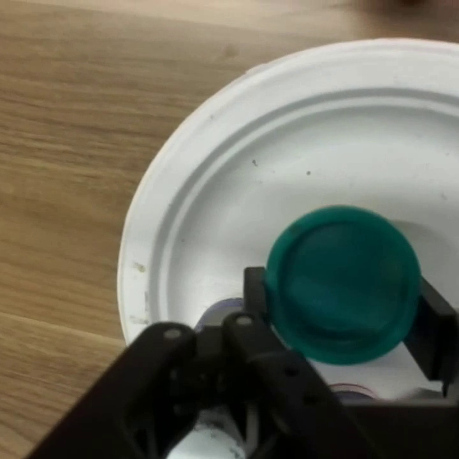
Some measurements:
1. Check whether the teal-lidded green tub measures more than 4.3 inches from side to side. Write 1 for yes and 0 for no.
0
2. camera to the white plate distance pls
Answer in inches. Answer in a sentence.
The camera is separated from the white plate by 7.1 inches.
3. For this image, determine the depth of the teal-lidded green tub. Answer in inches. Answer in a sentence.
The image puts the teal-lidded green tub at a depth of 6.0 inches.
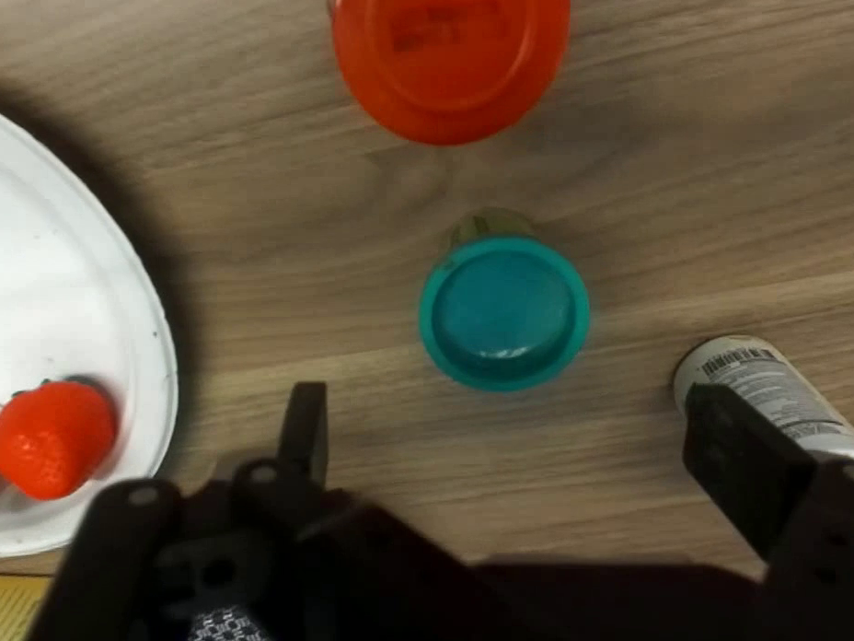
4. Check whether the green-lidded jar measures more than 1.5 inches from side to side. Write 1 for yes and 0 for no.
1
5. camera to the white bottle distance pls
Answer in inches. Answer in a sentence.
The camera is separated from the white bottle by 8.5 inches.
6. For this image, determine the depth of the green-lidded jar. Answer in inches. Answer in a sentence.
The image puts the green-lidded jar at a depth of 8.2 inches.
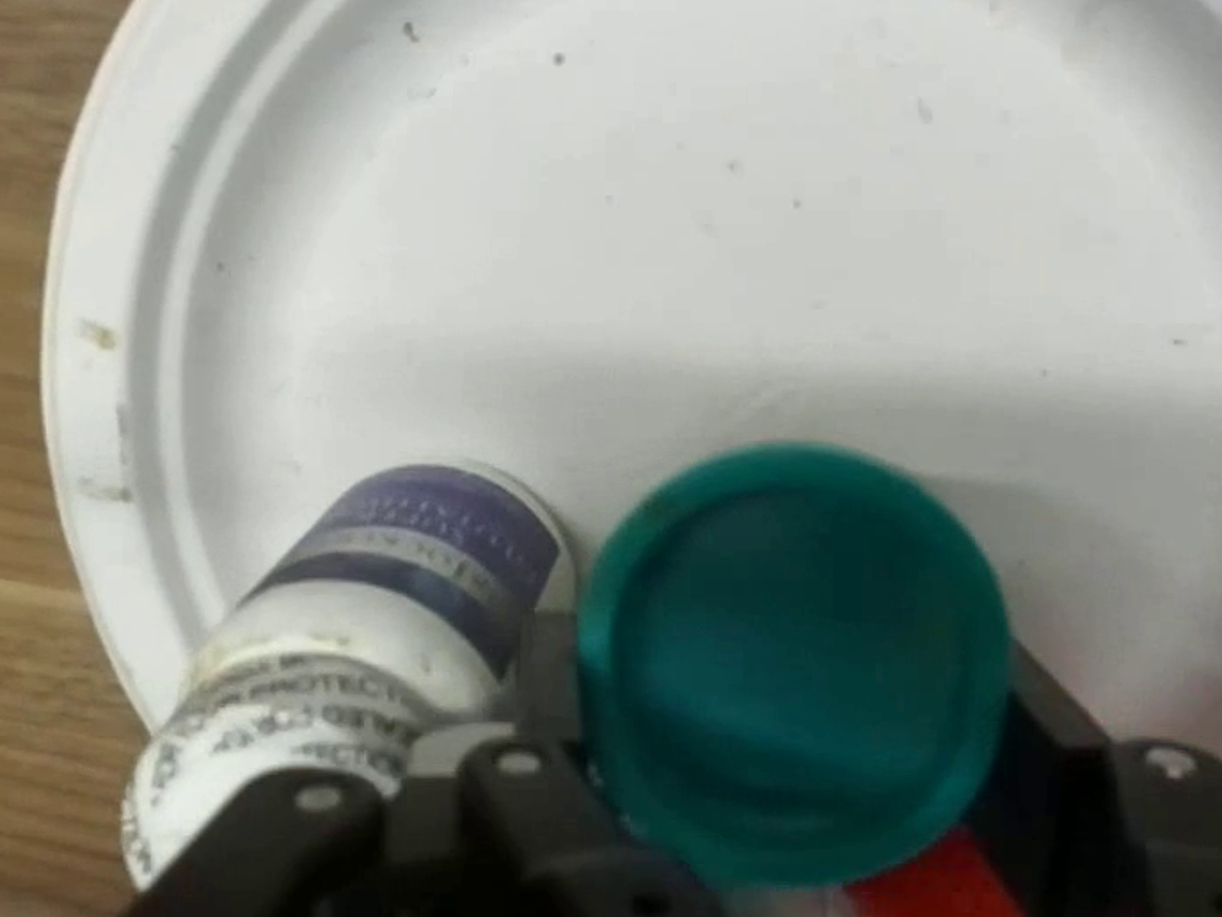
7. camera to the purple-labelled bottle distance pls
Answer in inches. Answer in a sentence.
The camera is separated from the purple-labelled bottle by 6.6 inches.
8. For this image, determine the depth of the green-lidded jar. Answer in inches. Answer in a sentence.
The image puts the green-lidded jar at a depth of 5.9 inches.
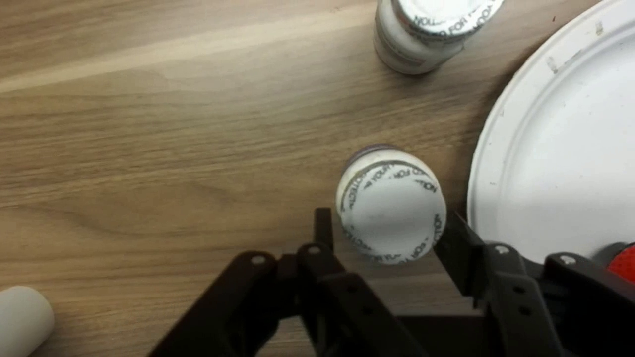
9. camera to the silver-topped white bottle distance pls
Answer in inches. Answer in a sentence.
The camera is separated from the silver-topped white bottle by 5.6 inches.
